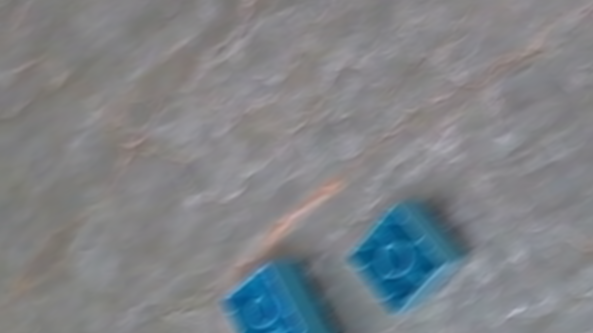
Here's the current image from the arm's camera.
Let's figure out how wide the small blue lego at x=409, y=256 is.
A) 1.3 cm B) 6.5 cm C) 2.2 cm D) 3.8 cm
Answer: D) 3.8 cm
